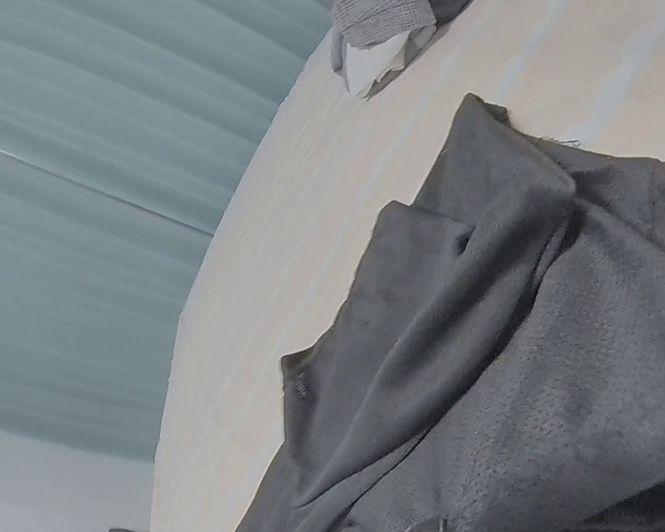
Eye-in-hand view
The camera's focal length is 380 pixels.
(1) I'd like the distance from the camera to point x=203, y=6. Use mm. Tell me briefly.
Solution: Looks like 1262 millimetres.
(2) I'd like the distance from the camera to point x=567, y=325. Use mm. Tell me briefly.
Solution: Maybe 84 millimetres.
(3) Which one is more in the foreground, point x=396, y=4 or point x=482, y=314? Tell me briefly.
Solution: Point x=482, y=314, I think.
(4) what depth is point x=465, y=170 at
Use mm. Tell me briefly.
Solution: Close to 158 millimetres.
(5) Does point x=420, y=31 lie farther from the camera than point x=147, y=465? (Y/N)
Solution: N
